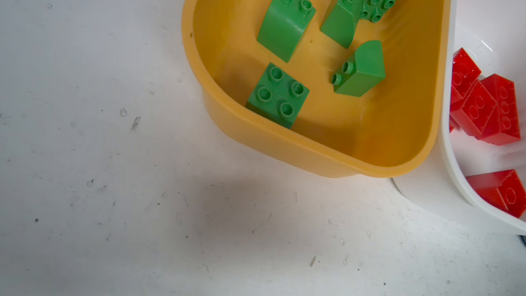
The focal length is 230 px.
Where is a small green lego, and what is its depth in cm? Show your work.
Pixel: (362, 72)
Edges: (349, 58), (377, 84)
Size in pixels = √((377 - 349)² + (84 - 58)²) = 38 px
True size ≈ 3.2 cm
Depth = focal length × true size / size in pixels = 230 × 3.2 / 38 = 19.4 cm
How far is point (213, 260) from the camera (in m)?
0.159
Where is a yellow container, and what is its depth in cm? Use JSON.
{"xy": [371, 135], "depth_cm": 19.9}
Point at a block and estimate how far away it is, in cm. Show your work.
Pixel: (290, 12)
Edges: (266, 12), (304, 32)
Size in pixels = √((304 - 266)² + (32 - 12)²) = 43 px
True size ≈ 3.2 cm
Depth = focal length × true size / size in pixels = 230 × 3.2 / 43 = 17.1 cm
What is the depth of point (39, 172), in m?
0.140
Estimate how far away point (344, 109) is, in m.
0.209
